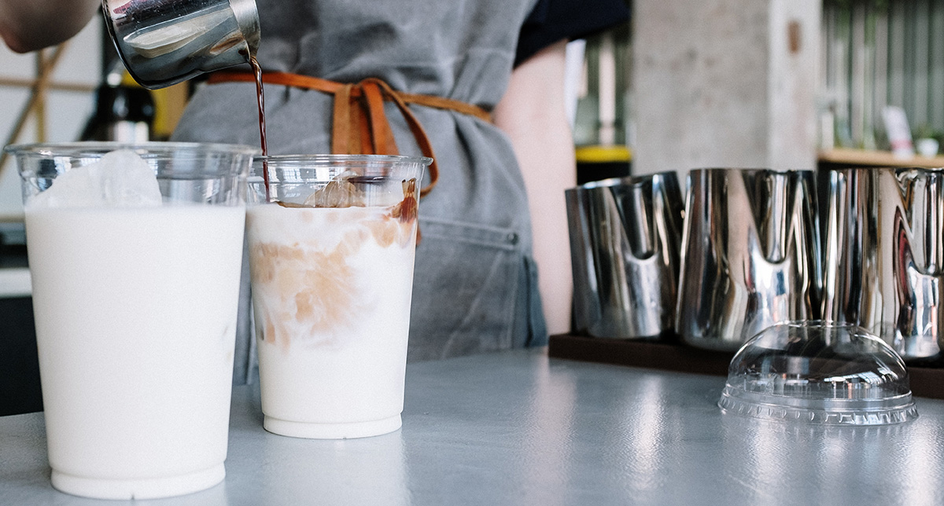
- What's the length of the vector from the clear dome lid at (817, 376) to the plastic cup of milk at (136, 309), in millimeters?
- Approx. 316 mm
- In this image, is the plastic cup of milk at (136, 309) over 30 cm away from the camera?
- Yes
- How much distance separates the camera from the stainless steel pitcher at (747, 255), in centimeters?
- Approx. 72 cm
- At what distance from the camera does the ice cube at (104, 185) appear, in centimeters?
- Approx. 49 cm
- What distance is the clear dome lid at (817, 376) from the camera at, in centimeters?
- Approx. 62 cm
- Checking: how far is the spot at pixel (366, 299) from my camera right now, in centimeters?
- Approx. 57 cm
